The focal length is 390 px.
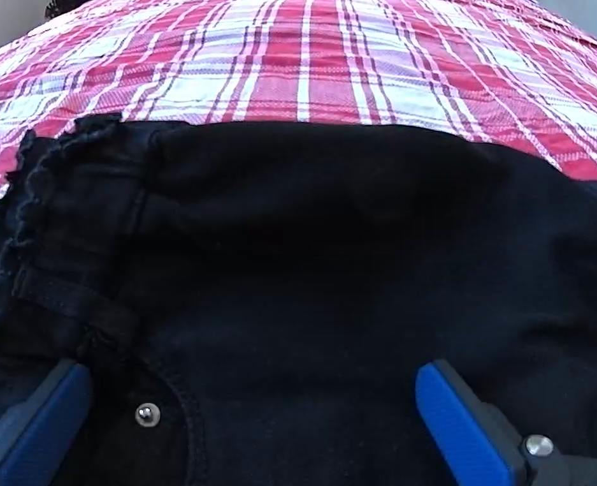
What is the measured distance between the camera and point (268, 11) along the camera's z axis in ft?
1.41

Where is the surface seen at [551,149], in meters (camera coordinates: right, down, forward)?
(0.175, -0.064, 0.223)

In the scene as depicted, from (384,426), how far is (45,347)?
0.10m

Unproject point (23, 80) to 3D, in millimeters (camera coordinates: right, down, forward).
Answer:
(-290, -181, 319)

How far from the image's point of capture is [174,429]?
0.09 meters

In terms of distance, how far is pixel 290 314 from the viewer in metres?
0.11

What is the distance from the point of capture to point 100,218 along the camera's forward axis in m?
0.11

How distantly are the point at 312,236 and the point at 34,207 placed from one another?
0.291 ft

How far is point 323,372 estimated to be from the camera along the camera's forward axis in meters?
0.10

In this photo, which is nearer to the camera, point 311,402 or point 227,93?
point 311,402

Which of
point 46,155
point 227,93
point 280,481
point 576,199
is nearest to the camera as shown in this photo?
point 280,481

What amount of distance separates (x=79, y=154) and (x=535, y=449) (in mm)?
152

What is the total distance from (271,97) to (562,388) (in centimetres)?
24.3

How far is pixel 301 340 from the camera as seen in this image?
0.358 ft

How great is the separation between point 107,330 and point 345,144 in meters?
0.10

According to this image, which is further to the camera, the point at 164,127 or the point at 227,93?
the point at 227,93

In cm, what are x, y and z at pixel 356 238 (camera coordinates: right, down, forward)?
(1.9, -0.1, 12.5)

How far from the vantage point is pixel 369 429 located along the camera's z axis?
0.314 ft

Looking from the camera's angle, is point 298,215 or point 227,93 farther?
point 227,93

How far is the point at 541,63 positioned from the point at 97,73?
0.51 metres

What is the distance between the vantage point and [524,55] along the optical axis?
0.41 metres

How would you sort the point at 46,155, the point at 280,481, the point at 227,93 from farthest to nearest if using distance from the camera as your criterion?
1. the point at 227,93
2. the point at 46,155
3. the point at 280,481

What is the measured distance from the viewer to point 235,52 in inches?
12.89
